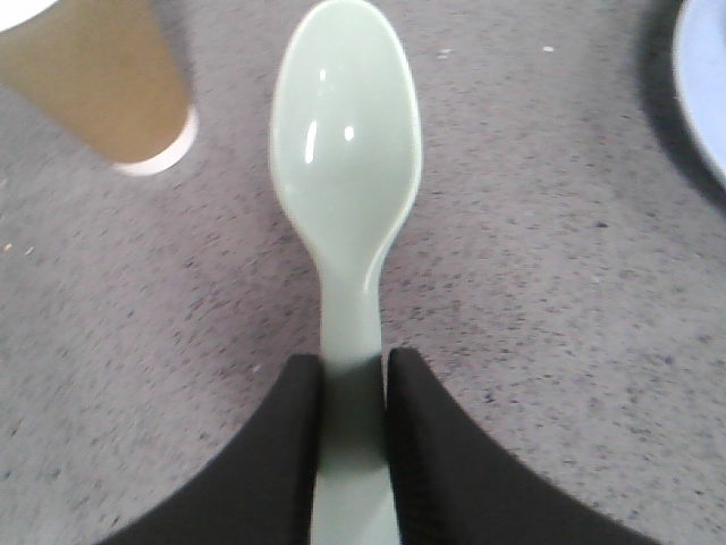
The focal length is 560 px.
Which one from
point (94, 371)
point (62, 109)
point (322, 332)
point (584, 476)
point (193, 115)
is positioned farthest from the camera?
point (193, 115)

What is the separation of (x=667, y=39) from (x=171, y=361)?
323 millimetres

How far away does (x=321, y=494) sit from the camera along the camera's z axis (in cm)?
10.6

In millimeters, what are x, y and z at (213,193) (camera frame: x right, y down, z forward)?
(-78, -33, 322)

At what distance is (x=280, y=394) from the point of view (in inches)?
3.77

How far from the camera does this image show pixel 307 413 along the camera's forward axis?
0.090m

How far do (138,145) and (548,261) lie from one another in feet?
0.733

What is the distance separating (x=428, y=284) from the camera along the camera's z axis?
28.2 cm

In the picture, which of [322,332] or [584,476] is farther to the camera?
[584,476]

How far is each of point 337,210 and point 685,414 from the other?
0.676ft

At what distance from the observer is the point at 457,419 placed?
8.8cm

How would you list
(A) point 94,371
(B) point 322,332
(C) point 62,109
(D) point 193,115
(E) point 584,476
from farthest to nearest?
1. (D) point 193,115
2. (A) point 94,371
3. (C) point 62,109
4. (E) point 584,476
5. (B) point 322,332

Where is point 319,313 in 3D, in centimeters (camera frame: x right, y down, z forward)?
(-1.5, 3.2, 28.5)

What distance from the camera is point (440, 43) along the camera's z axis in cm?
33.7

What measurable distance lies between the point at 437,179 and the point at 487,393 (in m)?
0.114

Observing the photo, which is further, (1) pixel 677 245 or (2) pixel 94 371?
(2) pixel 94 371

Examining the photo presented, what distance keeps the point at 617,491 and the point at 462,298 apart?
10.4 cm

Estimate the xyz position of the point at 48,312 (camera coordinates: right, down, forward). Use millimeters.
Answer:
(-165, 34, 310)

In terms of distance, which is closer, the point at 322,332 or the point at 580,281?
the point at 322,332

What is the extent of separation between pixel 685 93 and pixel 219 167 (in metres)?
0.244

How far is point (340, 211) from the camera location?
122 mm

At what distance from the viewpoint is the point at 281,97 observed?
0.122 metres

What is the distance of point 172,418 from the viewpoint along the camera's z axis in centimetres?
27.7
